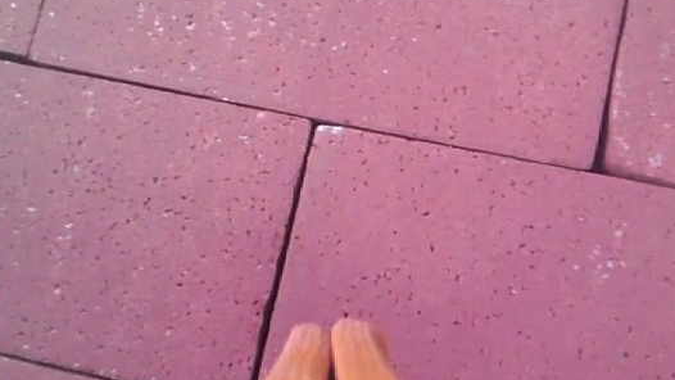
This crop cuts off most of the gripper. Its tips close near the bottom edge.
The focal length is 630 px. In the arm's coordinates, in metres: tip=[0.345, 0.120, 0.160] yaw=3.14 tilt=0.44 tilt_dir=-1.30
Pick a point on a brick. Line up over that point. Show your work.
Brick: at (114, 215)
Where the gripper would land: (370, 304)
Offset right in the picture ~ -0.107 m
Offset up in the picture ~ 0.034 m
Picture right, in the arm's axes = (cos(yaw), sin(yaw)) = (cos(3.14), sin(3.14)) = (-1.000, 0.002)
Picture up, in the arm's axes = (-sin(yaw), cos(yaw)) = (-0.002, -1.000)
Move = offset right * picture right + offset up * picture up = -0.107 * (-1.000, 0.002) + 0.034 * (-0.002, -1.000) = (0.107, -0.034) m
New position = tip + move = (0.345, 0.120) + (0.107, -0.034) = (0.452, 0.086) m
Length of the move = sqrt(0.107**2 + (-0.034)**2) = 0.112 m
Lined up to begin with (within 0.02 m)? 0.112 >= 0.02, so no
